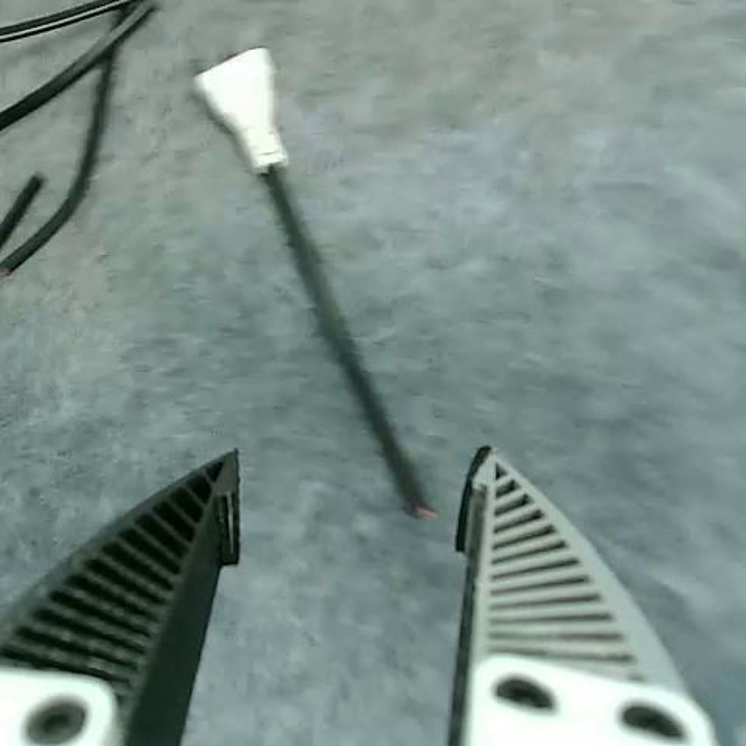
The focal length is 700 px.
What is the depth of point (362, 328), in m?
0.21
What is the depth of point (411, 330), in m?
0.21
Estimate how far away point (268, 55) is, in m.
0.24
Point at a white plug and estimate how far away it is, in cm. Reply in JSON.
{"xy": [237, 86], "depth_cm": 22.8}
